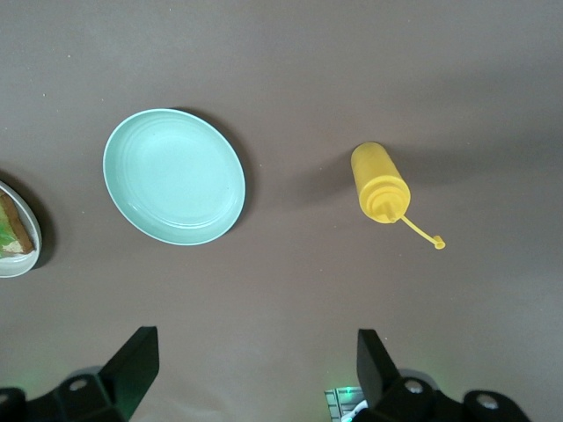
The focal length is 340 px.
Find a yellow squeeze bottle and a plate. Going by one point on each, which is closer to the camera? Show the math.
Yellow squeeze bottle: at (383, 193), depth ≈ 32.7 cm
Plate: at (174, 176), depth ≈ 49.0 cm
Depths: 32.7 < 49.0
Closer: yellow squeeze bottle
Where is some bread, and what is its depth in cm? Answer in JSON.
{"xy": [12, 230], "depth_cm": 53.6}
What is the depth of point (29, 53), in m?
0.433
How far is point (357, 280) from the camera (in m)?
0.553
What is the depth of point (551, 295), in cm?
52.5
